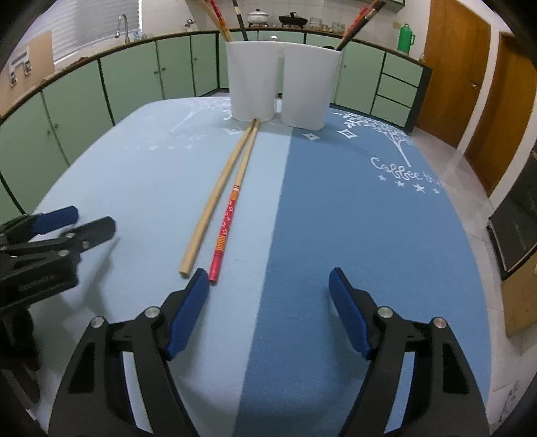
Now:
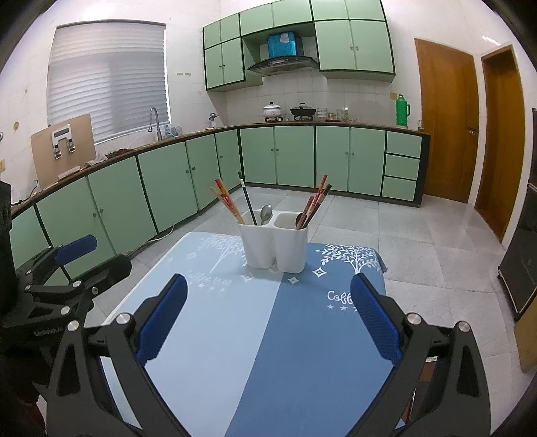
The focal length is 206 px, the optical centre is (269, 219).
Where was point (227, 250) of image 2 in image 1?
[200, 107]
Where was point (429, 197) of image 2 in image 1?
[419, 130]
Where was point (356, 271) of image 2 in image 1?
[395, 143]
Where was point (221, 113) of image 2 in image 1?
[199, 20]
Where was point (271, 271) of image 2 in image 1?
[272, 124]
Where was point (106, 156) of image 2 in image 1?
[65, 68]
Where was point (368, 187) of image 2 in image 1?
[357, 102]
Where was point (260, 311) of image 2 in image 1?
[262, 174]
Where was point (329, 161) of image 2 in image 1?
hidden
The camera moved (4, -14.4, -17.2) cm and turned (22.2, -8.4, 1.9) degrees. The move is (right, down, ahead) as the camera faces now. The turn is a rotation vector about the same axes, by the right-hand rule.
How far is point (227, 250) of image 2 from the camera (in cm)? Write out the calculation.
In image 1: (200, 107)
Lens distortion: too large to triangulate
Depth ≈ 55.1 cm
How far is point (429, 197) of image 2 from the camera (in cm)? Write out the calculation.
In image 1: (419, 130)
Lens distortion: too large to triangulate
Depth ≈ 196.1 cm
